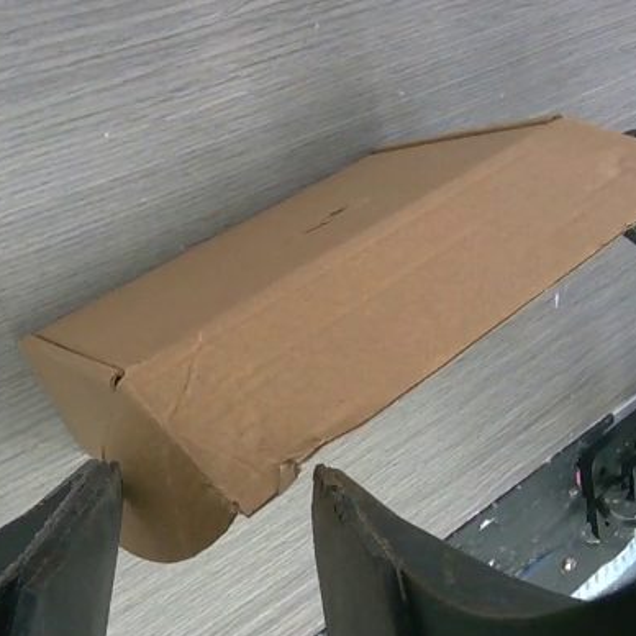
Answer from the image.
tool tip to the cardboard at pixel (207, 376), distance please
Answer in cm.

Around 2.3cm, I'd say.

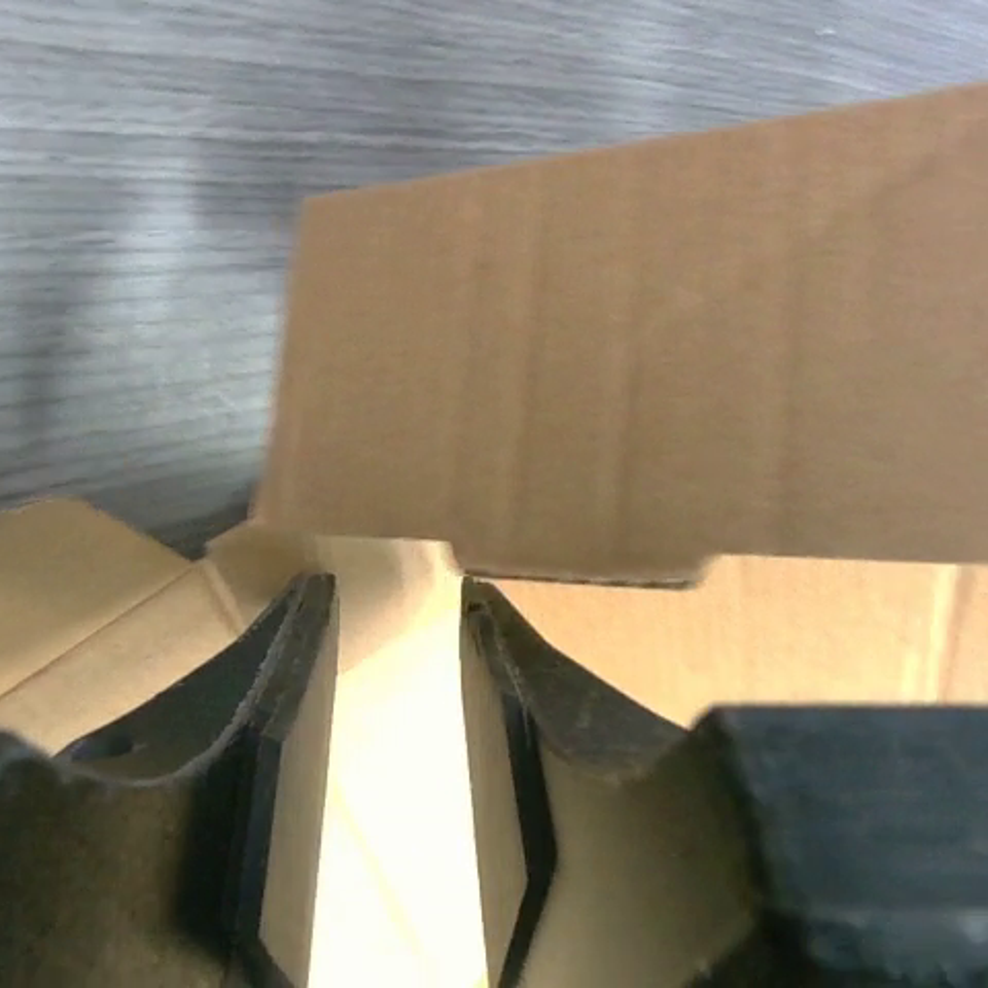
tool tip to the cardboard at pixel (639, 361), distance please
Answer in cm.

Around 7.1cm, I'd say.

